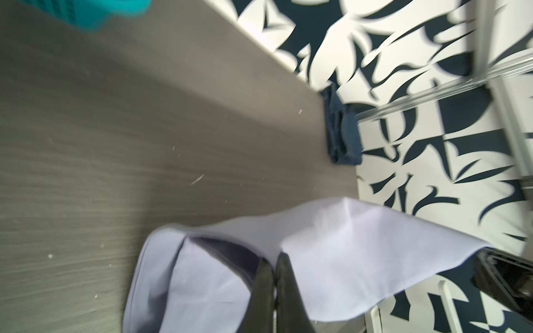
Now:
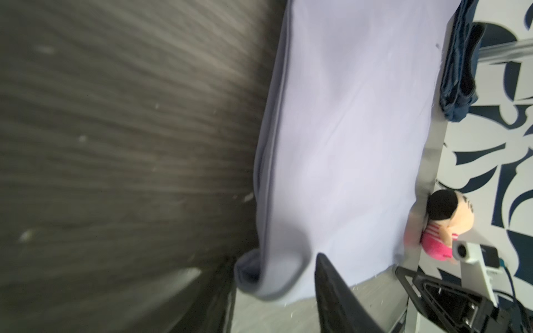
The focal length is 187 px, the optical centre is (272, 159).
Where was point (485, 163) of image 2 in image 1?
[388, 189]
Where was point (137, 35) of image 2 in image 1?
[124, 232]
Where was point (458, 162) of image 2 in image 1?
[374, 192]
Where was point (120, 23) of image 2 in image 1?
[119, 232]
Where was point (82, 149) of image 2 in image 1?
[110, 269]
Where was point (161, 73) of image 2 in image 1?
[131, 239]
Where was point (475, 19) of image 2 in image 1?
[344, 101]
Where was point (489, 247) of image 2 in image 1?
hidden
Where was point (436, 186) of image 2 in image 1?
hidden
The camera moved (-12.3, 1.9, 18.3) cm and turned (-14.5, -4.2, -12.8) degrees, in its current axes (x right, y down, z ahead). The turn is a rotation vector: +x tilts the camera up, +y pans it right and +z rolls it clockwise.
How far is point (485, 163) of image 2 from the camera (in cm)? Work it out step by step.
Match in image 1: (388, 189)
Lens distortion: small
Without the rotation = (388, 189) rotated by (14.5, 4.2, 12.8) degrees = (400, 169)
Disparity in x = 400 - 485 = -85 px
Pixels from centre = 400 - 272 = 128 px
Depth = (focal length * move right - pixels from centre * move ahead) / disparity = (187 * (-12.3) - 128 * 18.3) / (-85) = (-2300.1 - 2342.4) / (-85) = -4642.5 / (-85) = 54.6 cm
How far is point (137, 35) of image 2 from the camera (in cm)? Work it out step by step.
Match in image 1: (124, 232)
Lens distortion: small, but non-square pixels can throw off triangulation
Estimated depth: about 5.8 cm
